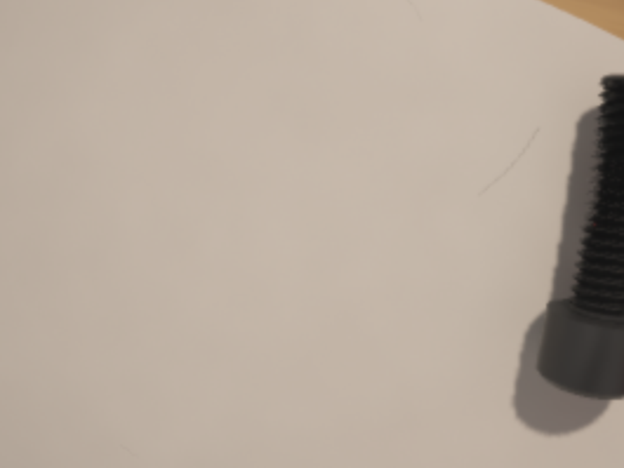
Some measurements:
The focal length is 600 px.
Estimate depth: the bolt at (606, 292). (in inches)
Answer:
Looks like 4.2 inches.
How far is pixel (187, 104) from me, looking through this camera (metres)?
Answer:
The camera is 0.136 metres from pixel (187, 104).
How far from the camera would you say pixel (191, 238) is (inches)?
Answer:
The camera is 5.5 inches from pixel (191, 238).
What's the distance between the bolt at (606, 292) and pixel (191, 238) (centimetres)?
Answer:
Straight line: 9.3 centimetres.
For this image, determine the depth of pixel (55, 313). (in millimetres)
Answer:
I'd estimate 150 millimetres.
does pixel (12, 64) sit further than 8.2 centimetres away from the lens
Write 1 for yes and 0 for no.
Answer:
1
